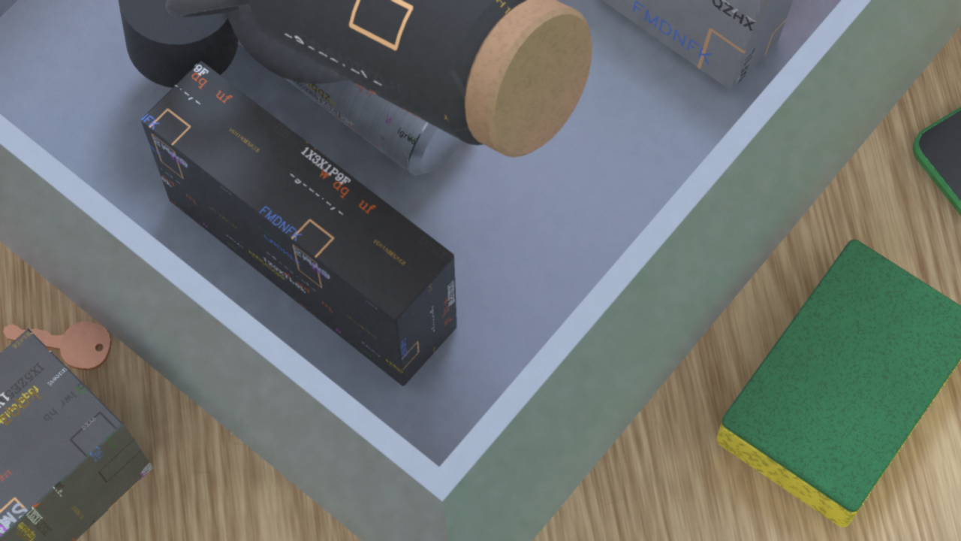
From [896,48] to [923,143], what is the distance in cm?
10.2

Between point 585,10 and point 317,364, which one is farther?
point 585,10

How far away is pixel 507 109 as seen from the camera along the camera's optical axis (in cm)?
72.9

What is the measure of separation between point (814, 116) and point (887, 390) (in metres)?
0.149

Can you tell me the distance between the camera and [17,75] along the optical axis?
992 millimetres

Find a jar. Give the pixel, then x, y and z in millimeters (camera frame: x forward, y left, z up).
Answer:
(450, 60), at (725, 11, 79)

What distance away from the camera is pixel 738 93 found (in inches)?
38.50

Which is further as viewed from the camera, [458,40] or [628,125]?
[628,125]

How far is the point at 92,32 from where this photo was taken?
1.000 meters

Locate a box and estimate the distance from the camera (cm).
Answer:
(303,222), 86.2 cm

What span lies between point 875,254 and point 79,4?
1.410 feet

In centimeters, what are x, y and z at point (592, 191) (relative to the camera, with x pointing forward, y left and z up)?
(96.0, -5.6, 3.9)

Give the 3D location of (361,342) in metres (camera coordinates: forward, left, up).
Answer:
(0.913, 0.057, -0.034)

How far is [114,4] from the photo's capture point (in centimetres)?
100.6

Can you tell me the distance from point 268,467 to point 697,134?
0.272 meters

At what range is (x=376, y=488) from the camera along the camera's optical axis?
75.7 cm

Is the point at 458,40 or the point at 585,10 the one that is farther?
the point at 585,10

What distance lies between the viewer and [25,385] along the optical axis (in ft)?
2.811

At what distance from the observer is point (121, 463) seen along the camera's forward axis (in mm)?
879
